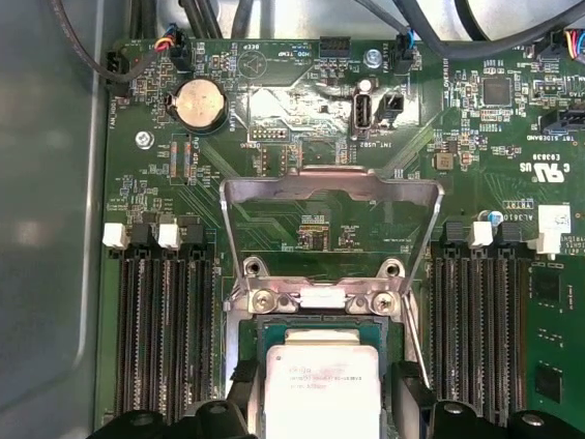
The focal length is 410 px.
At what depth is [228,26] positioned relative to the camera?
0.621ft

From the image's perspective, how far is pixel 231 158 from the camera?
0.556ft

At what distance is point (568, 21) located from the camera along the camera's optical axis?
0.157 meters

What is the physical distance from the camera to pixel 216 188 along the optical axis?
0.553 ft

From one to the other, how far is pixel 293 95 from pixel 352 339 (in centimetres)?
10.0

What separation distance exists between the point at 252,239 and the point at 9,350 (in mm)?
86

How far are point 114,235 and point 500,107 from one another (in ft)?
0.528

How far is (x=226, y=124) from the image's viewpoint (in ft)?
0.559

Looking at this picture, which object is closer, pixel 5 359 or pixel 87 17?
pixel 5 359

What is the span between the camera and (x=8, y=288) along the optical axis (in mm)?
121

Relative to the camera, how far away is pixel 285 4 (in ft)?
0.616

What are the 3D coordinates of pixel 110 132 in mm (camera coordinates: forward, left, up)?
(172, 76, 36)

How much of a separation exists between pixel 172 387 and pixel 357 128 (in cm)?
12.4

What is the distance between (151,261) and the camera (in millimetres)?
162

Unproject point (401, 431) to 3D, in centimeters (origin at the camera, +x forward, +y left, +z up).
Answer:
(13.4, -3.6, -7.0)

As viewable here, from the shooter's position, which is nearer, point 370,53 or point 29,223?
point 29,223
